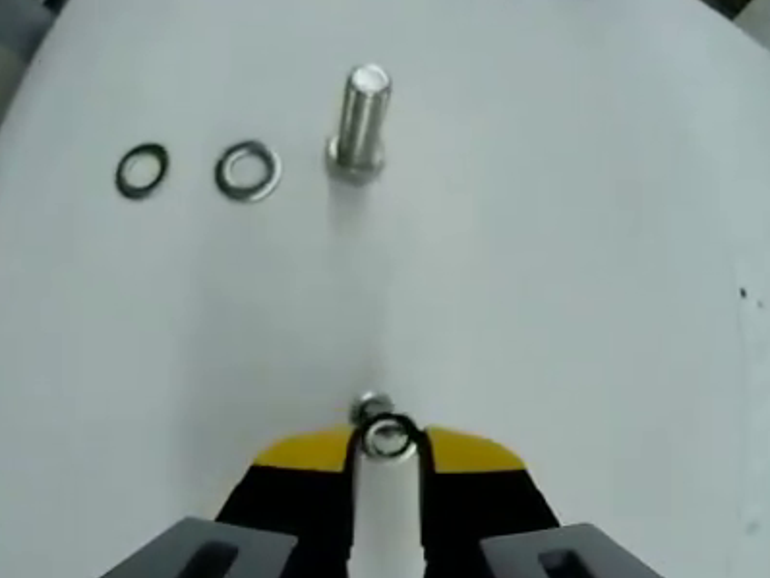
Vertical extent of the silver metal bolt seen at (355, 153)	0.07 m
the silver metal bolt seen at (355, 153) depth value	0.19 m
